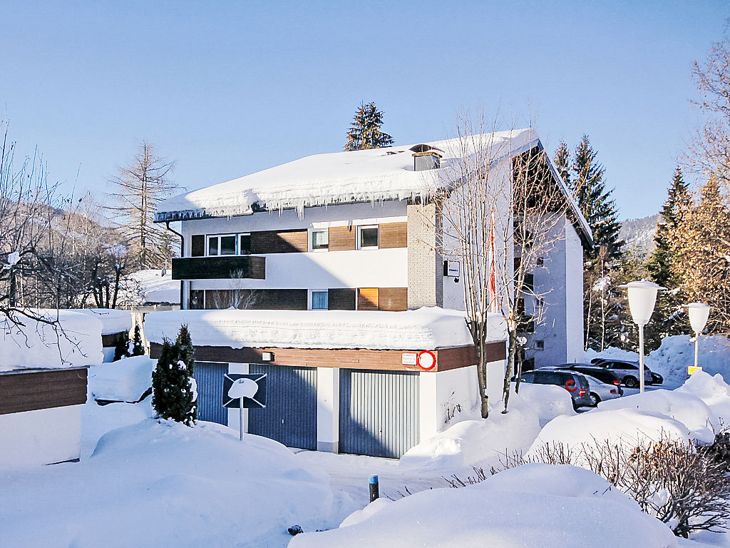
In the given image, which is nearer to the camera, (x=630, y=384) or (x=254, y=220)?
(x=254, y=220)

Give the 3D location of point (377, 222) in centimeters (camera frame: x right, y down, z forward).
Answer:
(44, -181, 2234)

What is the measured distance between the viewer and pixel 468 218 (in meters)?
17.6

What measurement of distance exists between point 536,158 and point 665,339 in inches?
782

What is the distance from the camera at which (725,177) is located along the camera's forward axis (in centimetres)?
2620

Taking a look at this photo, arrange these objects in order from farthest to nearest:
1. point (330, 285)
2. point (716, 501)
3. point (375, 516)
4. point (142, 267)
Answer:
1. point (142, 267)
2. point (330, 285)
3. point (716, 501)
4. point (375, 516)

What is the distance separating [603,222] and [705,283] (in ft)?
65.6

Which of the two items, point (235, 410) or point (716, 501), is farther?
point (235, 410)

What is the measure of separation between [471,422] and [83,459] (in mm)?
8583

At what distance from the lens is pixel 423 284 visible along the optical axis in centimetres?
2102

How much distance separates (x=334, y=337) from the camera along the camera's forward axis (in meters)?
15.9

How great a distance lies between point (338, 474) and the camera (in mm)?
13492

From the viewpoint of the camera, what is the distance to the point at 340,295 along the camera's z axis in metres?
23.1

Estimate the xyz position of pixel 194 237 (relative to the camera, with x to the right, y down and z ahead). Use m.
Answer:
(-6.87, -1.48, 25.78)

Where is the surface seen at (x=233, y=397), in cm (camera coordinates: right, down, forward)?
(-270, 253, 1311)

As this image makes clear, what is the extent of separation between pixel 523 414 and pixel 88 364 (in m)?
11.8

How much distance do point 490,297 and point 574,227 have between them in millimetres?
15711

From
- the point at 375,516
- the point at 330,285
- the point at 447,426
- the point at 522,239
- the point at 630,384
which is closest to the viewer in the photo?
the point at 375,516

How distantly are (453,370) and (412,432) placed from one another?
1868 mm

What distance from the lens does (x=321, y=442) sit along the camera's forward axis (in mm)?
16031

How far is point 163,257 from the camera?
155 ft

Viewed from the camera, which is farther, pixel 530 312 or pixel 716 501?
pixel 530 312

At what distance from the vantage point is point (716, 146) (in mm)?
26188
